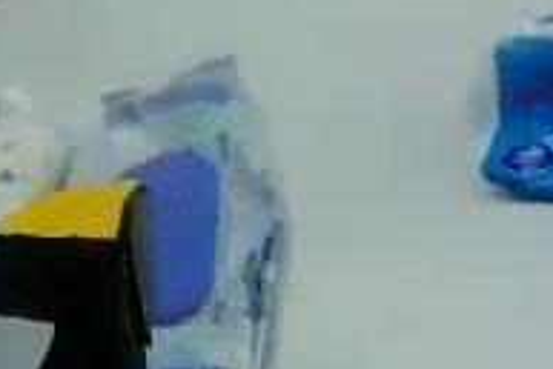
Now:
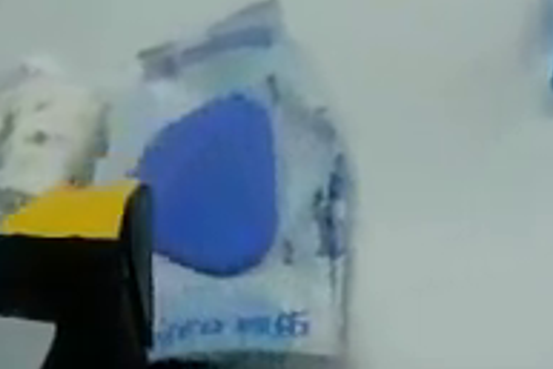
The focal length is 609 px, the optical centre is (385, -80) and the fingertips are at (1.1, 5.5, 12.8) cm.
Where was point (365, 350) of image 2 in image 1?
out of view
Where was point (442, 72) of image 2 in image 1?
[383, 144]
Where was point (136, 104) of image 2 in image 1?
[98, 149]
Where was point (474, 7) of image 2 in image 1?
[423, 77]
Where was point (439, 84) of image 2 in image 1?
[379, 156]
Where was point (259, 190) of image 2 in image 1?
[201, 246]
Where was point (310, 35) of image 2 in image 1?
[265, 93]
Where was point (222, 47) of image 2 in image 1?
[179, 99]
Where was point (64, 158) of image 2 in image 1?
[26, 198]
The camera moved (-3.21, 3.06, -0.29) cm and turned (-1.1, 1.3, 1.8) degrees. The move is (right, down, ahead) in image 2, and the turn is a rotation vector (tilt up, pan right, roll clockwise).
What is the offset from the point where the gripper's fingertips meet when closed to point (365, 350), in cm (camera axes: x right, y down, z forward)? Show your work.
Same point in image 1: out of view, so can't triangulate
Depth by eye ~ 18.7 cm
Right of the camera ~ -0.8 cm
Down from the camera ~ 16.2 cm
From the fingertips = (right, down, depth) - fingertips = (-0.8, 16.2, 18.7) - (1.1, 5.5, 12.8) = (-1.9, 10.7, 5.9) cm
Between the fingers? no
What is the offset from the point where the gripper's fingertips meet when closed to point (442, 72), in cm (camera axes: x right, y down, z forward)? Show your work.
Same point in image 1: (383, 144)
Lens distortion: small
With the camera's turn undone = (383, 144) rotated by (1.1, -1.3, -1.8) degrees = (376, 131)
Parallax in x = 376 - 442 = -66 px
Pixels from centre = 376 - 385 = -9 px
Depth = (focal length * move right - pixels from centre * move ahead) / parallax = (609 * (-3.21) - (-9) * (-0.29)) / (-66) = (-1954.89 - 2.61) / (-66) = -1957.5 / (-66) = 29.7 cm
Right of the camera ~ 2.8 cm
Down from the camera ~ 7.7 cm
From the fingertips = (right, down, depth) - fingertips = (2.8, 7.7, 29.7) - (1.1, 5.5, 12.8) = (1.7, 2.2, 16.9) cm
Between the fingers? no
